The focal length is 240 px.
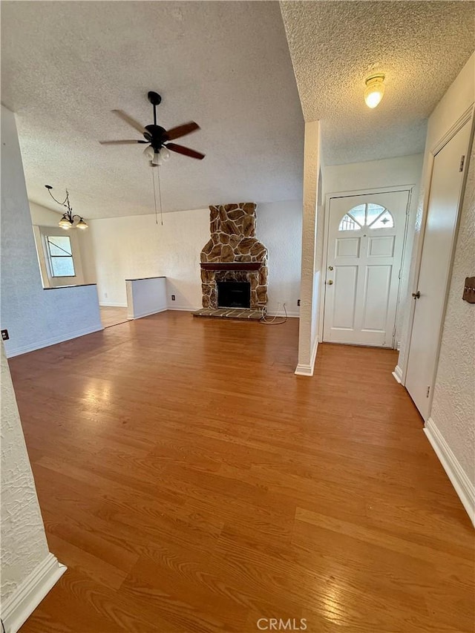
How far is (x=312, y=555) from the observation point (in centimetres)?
102

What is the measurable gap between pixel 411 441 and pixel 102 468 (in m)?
2.01

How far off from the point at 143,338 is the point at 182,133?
9.34 feet

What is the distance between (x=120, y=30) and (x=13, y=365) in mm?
3611

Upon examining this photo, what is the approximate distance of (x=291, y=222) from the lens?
5172 millimetres

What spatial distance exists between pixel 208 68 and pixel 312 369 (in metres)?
3.21

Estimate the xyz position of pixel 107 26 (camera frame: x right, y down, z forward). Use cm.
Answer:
(-108, -243, 204)

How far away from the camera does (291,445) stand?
1631 mm

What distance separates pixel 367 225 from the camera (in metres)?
3.11

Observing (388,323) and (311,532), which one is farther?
(388,323)

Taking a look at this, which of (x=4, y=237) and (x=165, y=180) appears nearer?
(x=4, y=237)

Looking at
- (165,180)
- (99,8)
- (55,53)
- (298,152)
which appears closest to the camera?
(99,8)

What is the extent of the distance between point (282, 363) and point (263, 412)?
3.34ft

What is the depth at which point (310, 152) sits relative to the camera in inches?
87.4

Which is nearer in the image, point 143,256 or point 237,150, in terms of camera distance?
point 237,150

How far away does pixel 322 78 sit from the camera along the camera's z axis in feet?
5.55

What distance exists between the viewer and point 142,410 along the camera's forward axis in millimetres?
2049

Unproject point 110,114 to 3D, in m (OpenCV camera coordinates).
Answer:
(-1.59, -2.54, 3.07)

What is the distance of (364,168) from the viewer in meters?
3.02

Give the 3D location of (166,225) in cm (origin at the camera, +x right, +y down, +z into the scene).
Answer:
(-180, -232, 620)

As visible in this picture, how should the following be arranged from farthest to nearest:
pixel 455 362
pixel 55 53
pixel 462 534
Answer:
1. pixel 55 53
2. pixel 455 362
3. pixel 462 534

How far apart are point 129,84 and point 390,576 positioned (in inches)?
166

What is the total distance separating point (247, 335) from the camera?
13.5ft
